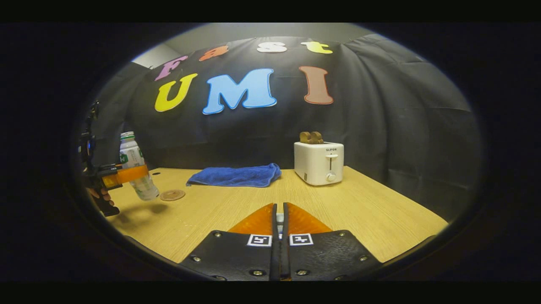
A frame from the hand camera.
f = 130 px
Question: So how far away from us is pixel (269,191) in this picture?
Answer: 39.9 centimeters

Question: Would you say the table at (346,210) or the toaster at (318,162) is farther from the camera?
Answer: the toaster

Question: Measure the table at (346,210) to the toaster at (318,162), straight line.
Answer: 19.9 centimeters

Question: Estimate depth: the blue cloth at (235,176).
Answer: 47.4 centimeters

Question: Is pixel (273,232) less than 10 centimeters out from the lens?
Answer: yes

